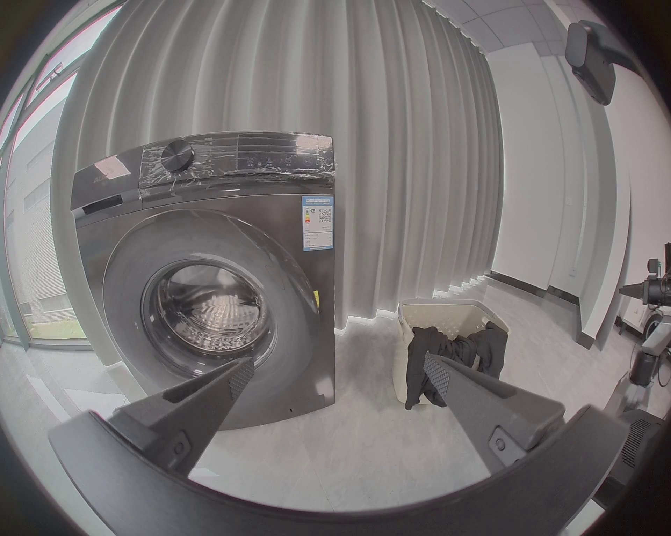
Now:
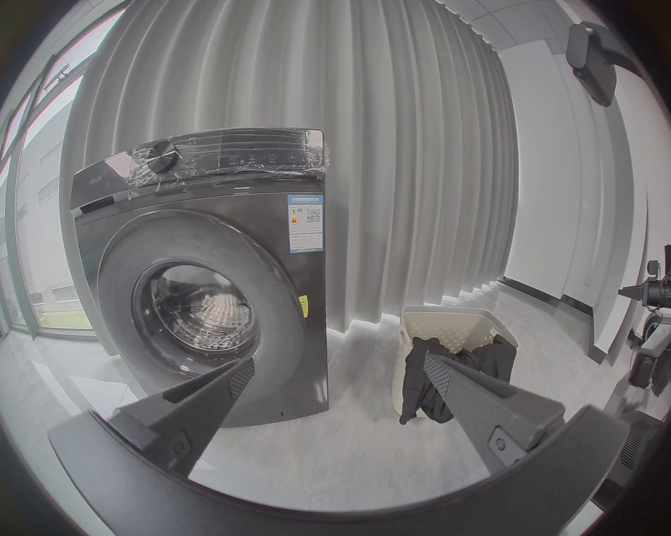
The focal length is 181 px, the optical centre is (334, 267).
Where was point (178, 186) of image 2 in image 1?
[194, 186]
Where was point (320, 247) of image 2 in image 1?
[330, 245]
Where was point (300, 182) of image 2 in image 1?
[313, 185]
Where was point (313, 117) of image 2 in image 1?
[311, 121]
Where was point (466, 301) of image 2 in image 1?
[455, 295]
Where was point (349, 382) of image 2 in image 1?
[351, 376]
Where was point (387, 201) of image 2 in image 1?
[380, 201]
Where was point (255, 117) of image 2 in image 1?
[254, 120]
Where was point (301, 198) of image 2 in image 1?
[314, 199]
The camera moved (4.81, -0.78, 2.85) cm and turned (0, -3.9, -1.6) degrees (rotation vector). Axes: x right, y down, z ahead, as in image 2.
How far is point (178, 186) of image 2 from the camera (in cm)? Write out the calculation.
Same point in image 1: (194, 186)
Lens distortion: too large to triangulate
Estimated depth ≈ 23.5 cm
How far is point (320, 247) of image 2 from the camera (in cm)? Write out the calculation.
Same point in image 1: (330, 245)
Lens distortion: small
With the camera's turn undone = (330, 245) rotated by (0, 3.9, 1.6) degrees = (343, 245)
Shift in x = 343 - 320 = 23 px
Pixels from centre = 343 - 334 = 9 px
Depth = (focal length × move right - pixels from centre × move ahead) / shift = (181 × 4.81 - 9 × 2.85) / 23 = (870.61 - 25.65) / 23 = 844.96 / 23 = 36.7 cm
